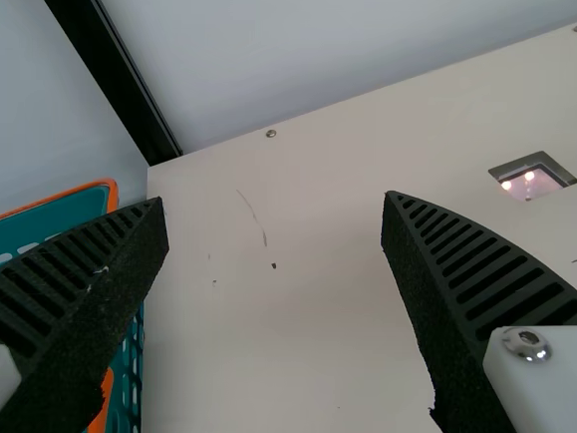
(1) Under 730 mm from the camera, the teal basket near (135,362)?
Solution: Yes.
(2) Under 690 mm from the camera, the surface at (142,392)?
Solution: Yes.
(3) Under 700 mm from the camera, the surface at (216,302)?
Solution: Yes.
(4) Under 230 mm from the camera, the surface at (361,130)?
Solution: No.
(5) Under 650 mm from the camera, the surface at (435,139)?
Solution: Yes.
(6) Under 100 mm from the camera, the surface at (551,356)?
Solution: Yes.
